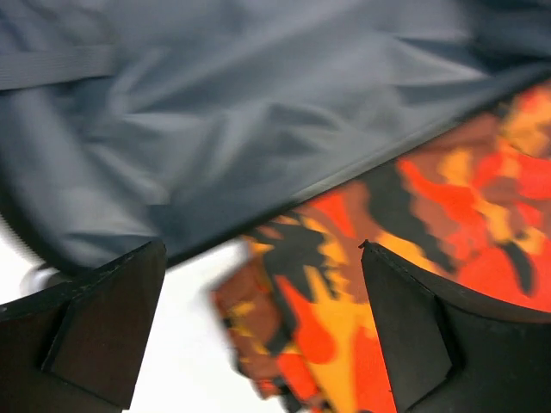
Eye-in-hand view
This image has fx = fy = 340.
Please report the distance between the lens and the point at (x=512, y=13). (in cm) 25.7 centimetres.
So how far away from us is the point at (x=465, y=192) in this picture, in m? I'd estimate 0.289 metres.
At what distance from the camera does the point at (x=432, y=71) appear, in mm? The point at (x=432, y=71) sits about 285 millimetres away.
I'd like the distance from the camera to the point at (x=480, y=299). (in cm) 8.1 centimetres from the camera.
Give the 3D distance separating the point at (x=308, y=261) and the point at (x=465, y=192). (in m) Best guess: 0.149 metres.
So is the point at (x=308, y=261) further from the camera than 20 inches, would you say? no
